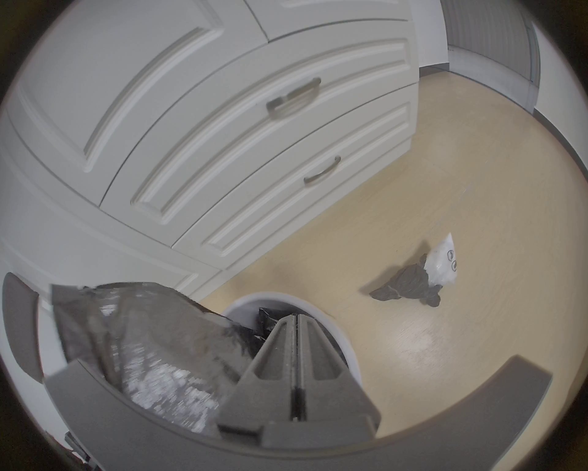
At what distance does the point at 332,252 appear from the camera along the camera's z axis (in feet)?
1.453

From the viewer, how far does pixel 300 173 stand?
35.1 cm

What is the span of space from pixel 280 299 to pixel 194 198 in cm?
24.7

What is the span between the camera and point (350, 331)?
1.102ft

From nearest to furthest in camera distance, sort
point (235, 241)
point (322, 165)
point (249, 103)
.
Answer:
point (249, 103) → point (322, 165) → point (235, 241)

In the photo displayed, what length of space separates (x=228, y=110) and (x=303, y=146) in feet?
0.533

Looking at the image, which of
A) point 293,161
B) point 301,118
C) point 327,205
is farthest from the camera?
point 327,205

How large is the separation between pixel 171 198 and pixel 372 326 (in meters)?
0.508

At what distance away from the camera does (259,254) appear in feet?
1.686

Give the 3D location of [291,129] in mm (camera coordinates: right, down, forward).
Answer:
(-4, -201, 264)

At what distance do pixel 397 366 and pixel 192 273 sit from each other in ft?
1.929

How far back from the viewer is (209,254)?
0.396 meters

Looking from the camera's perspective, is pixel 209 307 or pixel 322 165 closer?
pixel 322 165

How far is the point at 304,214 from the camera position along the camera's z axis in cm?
47.3

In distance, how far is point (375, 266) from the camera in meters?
0.379

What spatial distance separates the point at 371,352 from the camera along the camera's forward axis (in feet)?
0.964

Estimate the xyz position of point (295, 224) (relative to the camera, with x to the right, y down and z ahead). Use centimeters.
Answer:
(0.5, -3.6, 48.8)

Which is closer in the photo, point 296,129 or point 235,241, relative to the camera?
point 296,129

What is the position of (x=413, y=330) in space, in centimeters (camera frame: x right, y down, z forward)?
(27.8, 21.7, 27.8)

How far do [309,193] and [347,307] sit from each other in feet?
1.005

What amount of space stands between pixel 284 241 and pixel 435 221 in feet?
1.522

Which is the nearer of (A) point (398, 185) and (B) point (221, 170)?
(B) point (221, 170)

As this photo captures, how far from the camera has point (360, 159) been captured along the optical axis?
39.8cm
